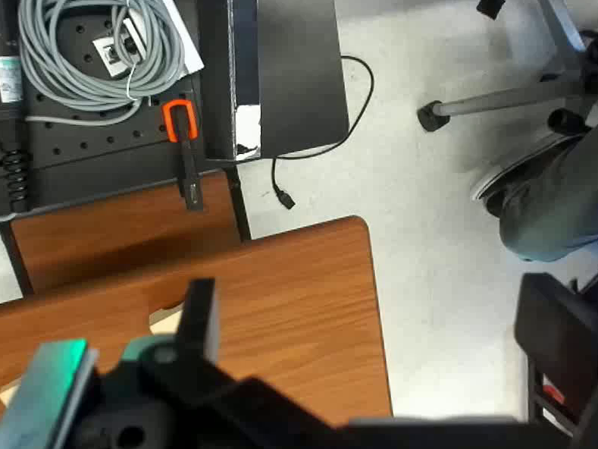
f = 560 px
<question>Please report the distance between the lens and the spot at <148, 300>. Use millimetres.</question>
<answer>547 millimetres</answer>
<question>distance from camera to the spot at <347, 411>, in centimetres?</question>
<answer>64 centimetres</answer>
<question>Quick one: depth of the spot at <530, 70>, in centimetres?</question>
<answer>143 centimetres</answer>
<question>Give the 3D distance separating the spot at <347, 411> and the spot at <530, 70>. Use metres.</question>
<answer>1.12 metres</answer>
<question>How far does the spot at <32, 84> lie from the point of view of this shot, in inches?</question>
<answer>19 inches</answer>
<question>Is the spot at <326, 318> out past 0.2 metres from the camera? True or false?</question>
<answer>True</answer>
